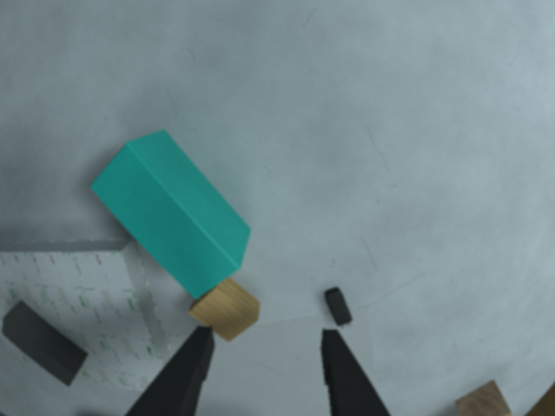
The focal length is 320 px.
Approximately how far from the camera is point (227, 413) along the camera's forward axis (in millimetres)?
305

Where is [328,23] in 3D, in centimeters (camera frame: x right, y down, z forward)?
(3.1, -11.5, 17.3)

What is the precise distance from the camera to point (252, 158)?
0.675 feet

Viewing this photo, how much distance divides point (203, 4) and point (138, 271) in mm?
200

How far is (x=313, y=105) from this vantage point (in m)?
0.192

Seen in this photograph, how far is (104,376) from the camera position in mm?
261

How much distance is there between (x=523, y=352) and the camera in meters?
0.265

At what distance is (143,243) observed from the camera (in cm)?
16.9

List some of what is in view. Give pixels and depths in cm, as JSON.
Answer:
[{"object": "plug", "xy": [338, 307], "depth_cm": 23.4}, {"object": "block", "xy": [226, 308], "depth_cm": 22.1}, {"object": "book", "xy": [79, 301], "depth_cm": 22.7}]

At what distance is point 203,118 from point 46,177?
0.485 ft

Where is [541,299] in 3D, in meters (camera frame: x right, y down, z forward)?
(0.272, 0.091, 0.238)

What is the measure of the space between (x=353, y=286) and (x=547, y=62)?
24.1cm

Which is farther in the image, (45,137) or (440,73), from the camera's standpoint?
(45,137)

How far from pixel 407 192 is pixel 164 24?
0.200m

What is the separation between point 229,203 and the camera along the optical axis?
8.55 inches

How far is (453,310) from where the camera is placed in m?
0.243

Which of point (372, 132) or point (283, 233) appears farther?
point (283, 233)
